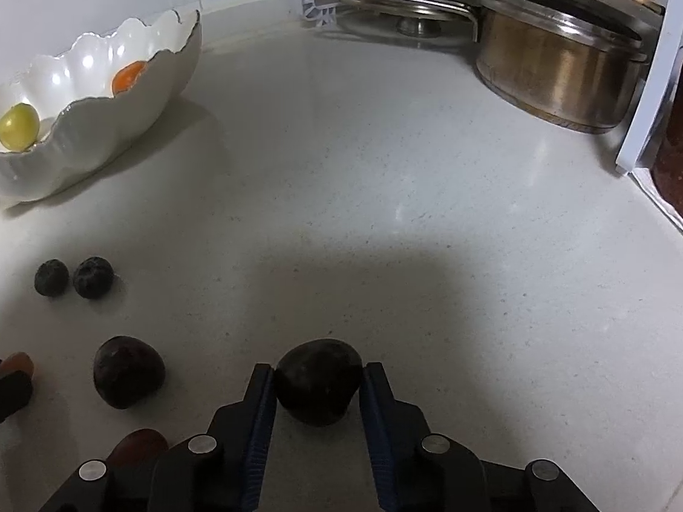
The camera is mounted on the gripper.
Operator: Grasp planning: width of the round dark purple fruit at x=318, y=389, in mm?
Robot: It's about 25 millimetres across.
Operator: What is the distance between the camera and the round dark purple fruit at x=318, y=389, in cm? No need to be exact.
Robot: Approximately 11 centimetres.
